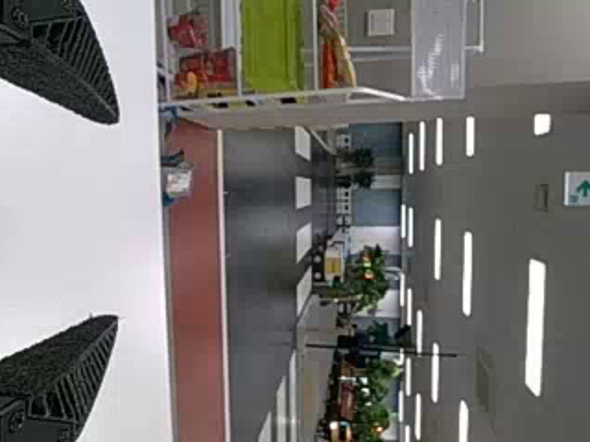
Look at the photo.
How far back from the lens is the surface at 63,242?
roughly 34.9 cm

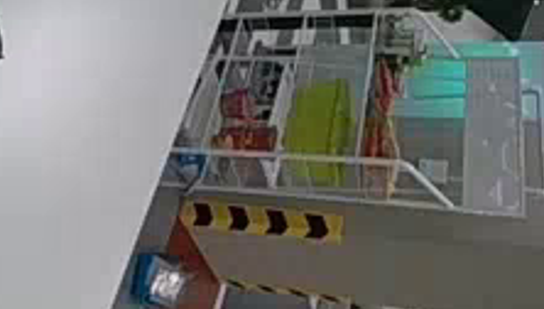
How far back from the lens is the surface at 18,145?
roughly 43.4 cm

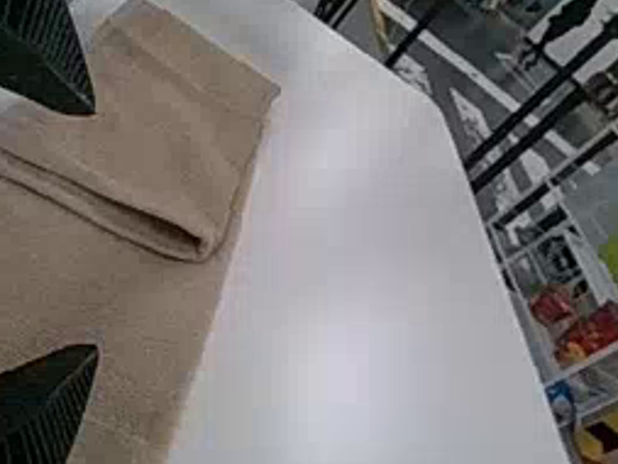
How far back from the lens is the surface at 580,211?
roughly 213.7 cm

